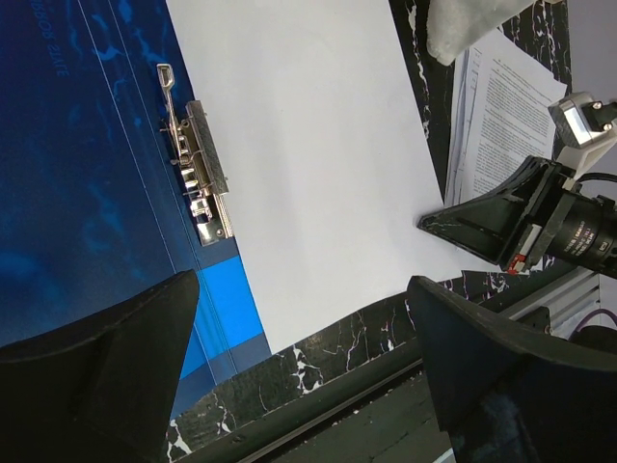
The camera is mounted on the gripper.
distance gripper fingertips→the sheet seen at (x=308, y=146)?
219 mm

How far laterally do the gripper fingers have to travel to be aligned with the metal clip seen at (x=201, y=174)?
81 mm to the left

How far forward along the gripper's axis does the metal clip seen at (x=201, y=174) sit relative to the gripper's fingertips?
137 mm

